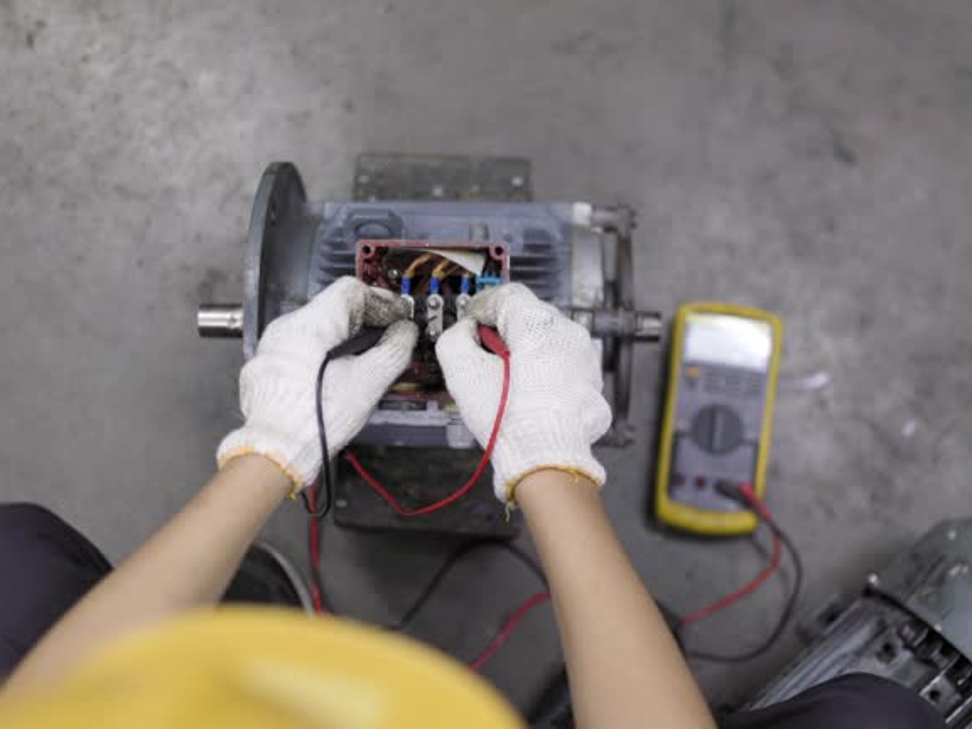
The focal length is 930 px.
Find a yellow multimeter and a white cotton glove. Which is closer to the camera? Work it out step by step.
Yellow multimeter: pixel (716, 417), depth ≈ 83.1 cm
White cotton glove: pixel (535, 387), depth ≈ 54.4 cm
Compare the depths: 54.4 < 83.1
Answer: white cotton glove
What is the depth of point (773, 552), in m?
0.855
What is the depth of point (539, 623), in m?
0.816
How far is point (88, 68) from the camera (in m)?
0.914
